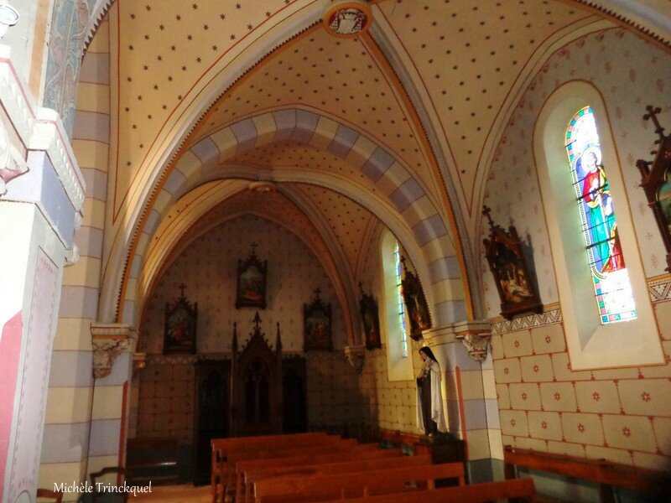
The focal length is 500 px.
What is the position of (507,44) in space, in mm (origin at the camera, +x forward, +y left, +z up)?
(7082, -2438, 2924)

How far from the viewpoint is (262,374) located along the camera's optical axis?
40.3ft

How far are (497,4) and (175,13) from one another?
4092 mm

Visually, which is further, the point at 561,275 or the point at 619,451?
the point at 561,275

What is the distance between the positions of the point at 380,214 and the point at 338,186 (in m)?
1.11

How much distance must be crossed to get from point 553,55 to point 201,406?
10.3 metres

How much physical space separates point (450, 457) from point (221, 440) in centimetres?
404

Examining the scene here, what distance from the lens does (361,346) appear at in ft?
42.9

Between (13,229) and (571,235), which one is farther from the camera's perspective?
(571,235)

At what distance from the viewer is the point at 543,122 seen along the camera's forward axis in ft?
23.5

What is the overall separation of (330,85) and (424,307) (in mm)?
4374

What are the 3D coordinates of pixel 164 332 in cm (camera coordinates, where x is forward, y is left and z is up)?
(1262, 430, -204)

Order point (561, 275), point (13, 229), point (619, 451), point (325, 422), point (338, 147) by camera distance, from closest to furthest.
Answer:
point (13, 229)
point (619, 451)
point (561, 275)
point (338, 147)
point (325, 422)

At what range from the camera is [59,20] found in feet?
9.33

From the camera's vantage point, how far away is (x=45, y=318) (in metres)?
2.74

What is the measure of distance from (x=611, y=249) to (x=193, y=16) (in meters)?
5.88

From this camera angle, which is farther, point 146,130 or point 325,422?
point 325,422

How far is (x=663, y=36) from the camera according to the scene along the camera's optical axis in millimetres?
4547

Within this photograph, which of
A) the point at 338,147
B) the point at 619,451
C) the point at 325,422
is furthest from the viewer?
the point at 325,422

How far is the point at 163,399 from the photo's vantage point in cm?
1222

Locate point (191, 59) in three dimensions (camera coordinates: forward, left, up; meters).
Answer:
(6.46, 1.86, 2.48)

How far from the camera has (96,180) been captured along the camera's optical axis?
676 centimetres

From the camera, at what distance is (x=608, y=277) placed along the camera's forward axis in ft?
20.5
